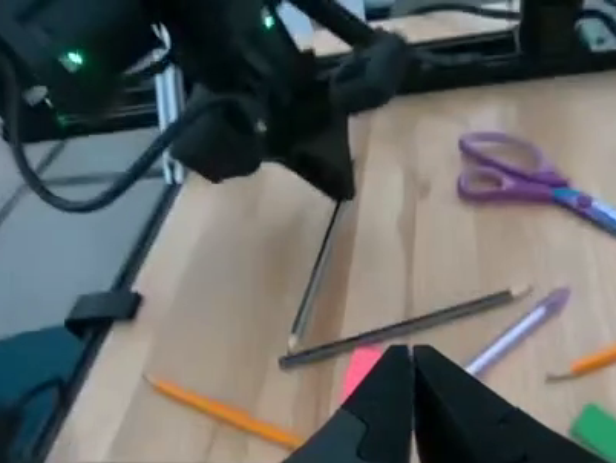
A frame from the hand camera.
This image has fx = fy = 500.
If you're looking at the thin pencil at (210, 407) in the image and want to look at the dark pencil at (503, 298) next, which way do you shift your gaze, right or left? Right.
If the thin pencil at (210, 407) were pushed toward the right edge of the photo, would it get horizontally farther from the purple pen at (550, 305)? No.
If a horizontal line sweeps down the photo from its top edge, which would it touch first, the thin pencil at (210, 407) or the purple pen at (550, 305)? The purple pen.
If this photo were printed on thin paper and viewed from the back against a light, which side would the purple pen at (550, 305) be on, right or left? Left.
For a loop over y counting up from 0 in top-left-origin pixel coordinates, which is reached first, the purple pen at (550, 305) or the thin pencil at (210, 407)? The purple pen.
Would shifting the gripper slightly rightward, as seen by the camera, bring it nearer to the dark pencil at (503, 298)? Yes.
